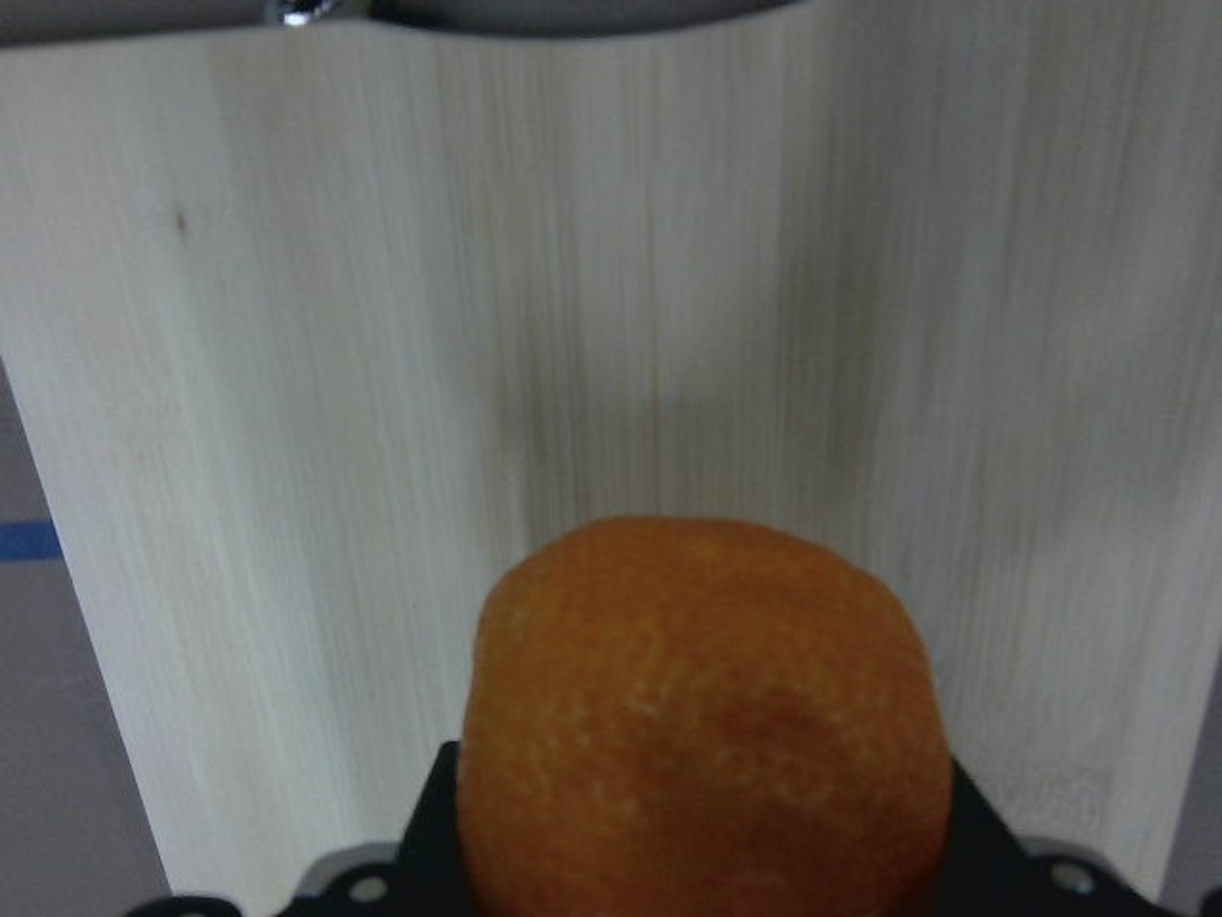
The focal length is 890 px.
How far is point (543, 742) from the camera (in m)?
0.119
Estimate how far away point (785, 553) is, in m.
0.144
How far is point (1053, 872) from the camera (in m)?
0.114
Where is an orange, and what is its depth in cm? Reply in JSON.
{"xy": [701, 730], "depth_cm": 11.6}
